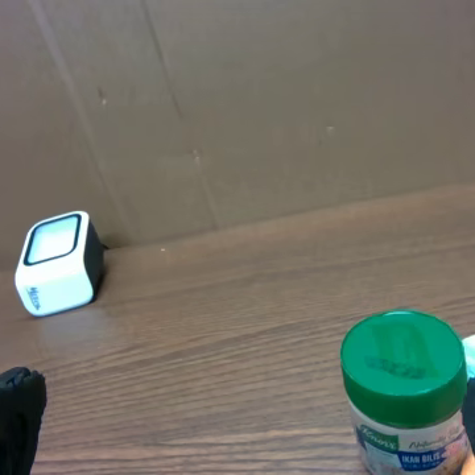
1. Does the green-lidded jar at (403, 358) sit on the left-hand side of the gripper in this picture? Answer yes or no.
no
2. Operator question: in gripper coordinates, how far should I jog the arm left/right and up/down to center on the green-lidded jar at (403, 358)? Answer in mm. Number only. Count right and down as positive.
73, 81
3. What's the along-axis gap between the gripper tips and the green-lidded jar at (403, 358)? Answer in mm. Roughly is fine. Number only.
107
